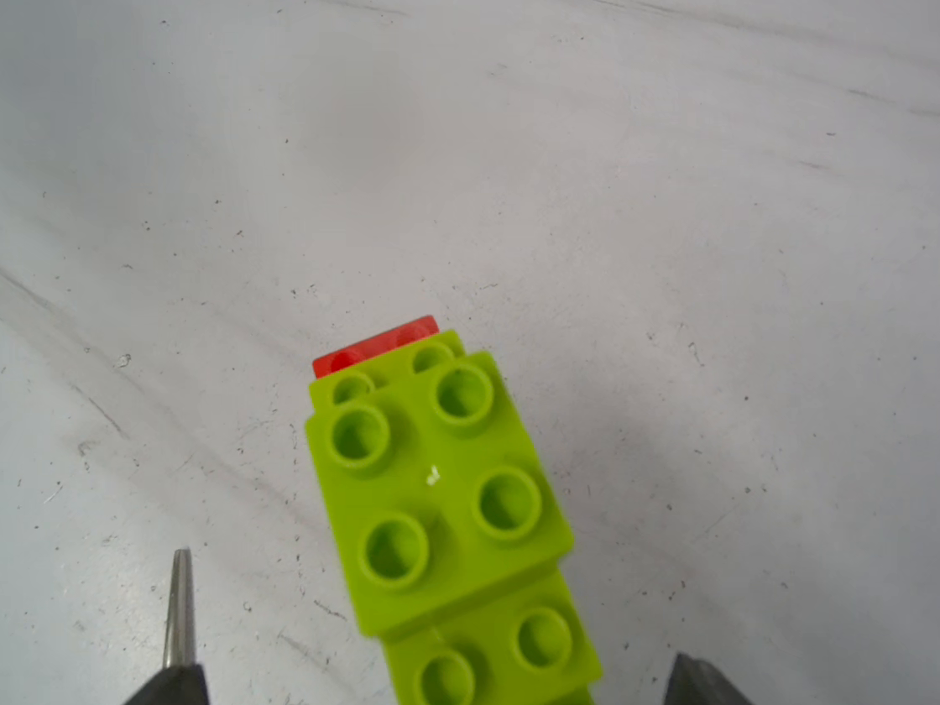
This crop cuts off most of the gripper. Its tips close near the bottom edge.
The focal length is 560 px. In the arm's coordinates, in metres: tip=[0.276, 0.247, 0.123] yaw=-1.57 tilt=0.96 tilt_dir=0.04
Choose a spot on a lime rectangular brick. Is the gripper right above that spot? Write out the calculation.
Lime rectangular brick: pixel (433, 484)
Spot straight below the gripper: (435, 695)
Offset right in the image ≈ 0.001 m
Offset up in the image ≈ 0.027 m
Image right, in the arm's axes = (cos(yaw), sin(yaw)) = (cos(-1.57), sin(-1.57)) = (0.001, -1.000)
Image up, in the arm's axes = (-sin(yaw), cos(yaw)) = (1.000, 0.001)
Move = offset right × image right + offset up × image up = 0.001 × (0.001, -1.000) + 0.027 × (1.000, 0.001) = (0.027, -0.001) m
New position = tip + move = (0.276, 0.247) + (0.027, -0.001) = (0.303, 0.246) m
Distance to move = √(0.027² + (-0.001)²) = 0.027 m
Lined up (within 0.02 m)? 0.027 ≥ 0.02, so no
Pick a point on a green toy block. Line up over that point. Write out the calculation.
Green toy block: pixel (506, 655)
Spot straight below the gripper: (435, 695)
Offset right in the image ≈ 0.012 m
Offset up in the image ≈ 0.005 m
Image right, in the arm's axes = (cos(yaw), sin(yaw)) = (cos(-1.57), sin(-1.57)) = (0.001, -1.000)
Image up, in the arm's axes = (-sin(yaw), cos(yaw)) = (1.000, 0.001)
Move = offset right × image right + offset up × image up = 0.012 × (0.001, -1.000) + 0.005 × (1.000, 0.001) = (0.005, -0.012) m
New position = tip + move = (0.276, 0.247) + (0.005, -0.012) = (0.281, 0.235) m
Distance to move = √(0.005² + (-0.012)²) = 0.013 m
Lined up before the move (within 0.02 m)? 0.013 < 0.02, so yes
